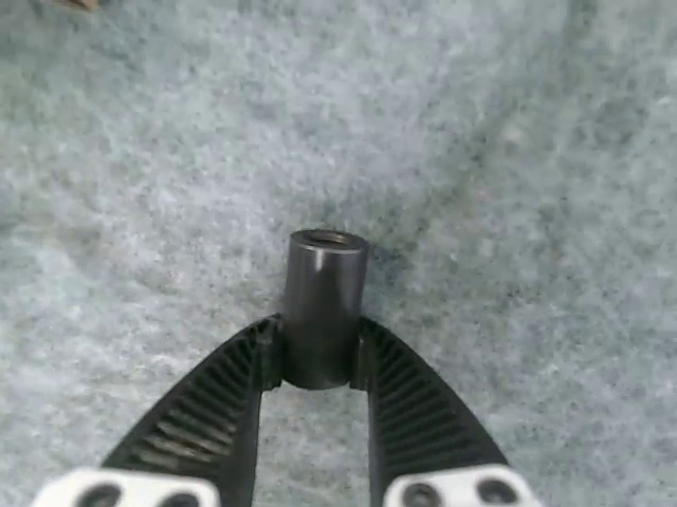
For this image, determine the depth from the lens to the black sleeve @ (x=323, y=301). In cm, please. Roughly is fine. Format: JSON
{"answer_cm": 11}

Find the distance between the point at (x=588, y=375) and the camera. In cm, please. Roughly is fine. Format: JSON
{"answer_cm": 13}

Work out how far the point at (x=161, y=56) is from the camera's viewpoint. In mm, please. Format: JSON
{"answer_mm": 108}

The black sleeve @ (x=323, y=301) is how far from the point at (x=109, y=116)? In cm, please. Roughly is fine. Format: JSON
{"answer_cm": 7}

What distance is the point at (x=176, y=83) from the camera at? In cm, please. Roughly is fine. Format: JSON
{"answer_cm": 11}

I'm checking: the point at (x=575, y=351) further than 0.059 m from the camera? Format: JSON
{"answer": true}

